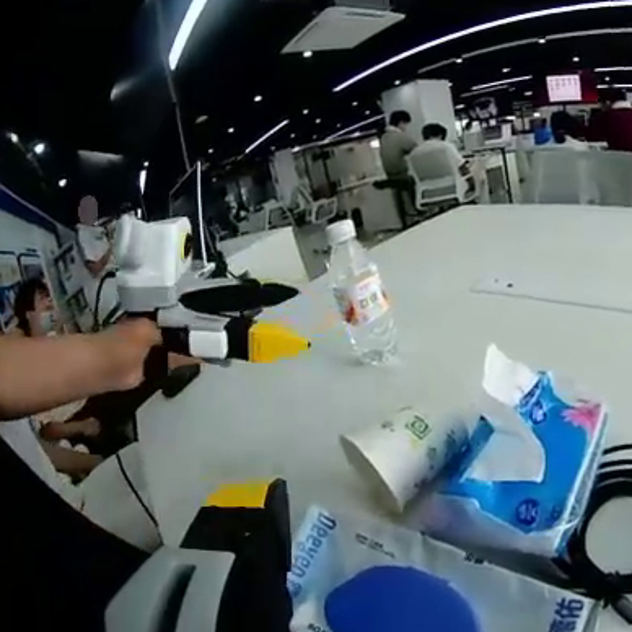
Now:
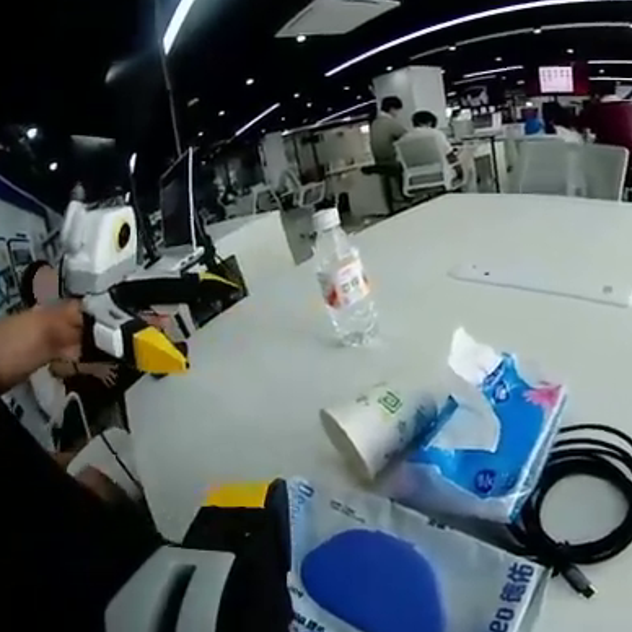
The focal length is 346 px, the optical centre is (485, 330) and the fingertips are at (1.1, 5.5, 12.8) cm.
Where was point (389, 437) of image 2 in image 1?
[419, 465]
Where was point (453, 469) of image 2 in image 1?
[492, 501]
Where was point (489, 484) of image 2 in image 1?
[532, 516]
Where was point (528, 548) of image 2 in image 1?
[574, 579]
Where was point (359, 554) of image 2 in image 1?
[389, 591]
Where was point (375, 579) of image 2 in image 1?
[407, 617]
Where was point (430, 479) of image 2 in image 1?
[467, 512]
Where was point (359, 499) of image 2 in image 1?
[387, 532]
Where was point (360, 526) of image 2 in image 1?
[390, 562]
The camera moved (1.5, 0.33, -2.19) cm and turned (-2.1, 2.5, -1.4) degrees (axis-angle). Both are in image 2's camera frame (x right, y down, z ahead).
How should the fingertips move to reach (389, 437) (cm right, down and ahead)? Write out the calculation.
In image 1: (419, 465)
Lens distortion: too large to triangulate
Estimated depth ~ 25.2 cm
Right of the camera ~ -7.4 cm
Down from the camera ~ 8.3 cm
From the fingertips = (right, down, depth) - fingertips = (-7.4, 8.3, 25.2) - (1.1, 5.5, 12.8) = (-8.5, 2.8, 12.4) cm
Would the fingertips close on that exact spot? no
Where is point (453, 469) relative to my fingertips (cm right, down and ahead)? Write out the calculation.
In image 1: (492, 501)
Lens distortion: too large to triangulate
Estimated depth ~ 20.8 cm
Right of the camera ~ -2.1 cm
Down from the camera ~ 9.0 cm
From the fingertips = (right, down, depth) - fingertips = (-2.1, 9.0, 20.8) - (1.1, 5.5, 12.8) = (-3.2, 3.5, 8.0) cm
Would the fingertips close on that exact spot? no
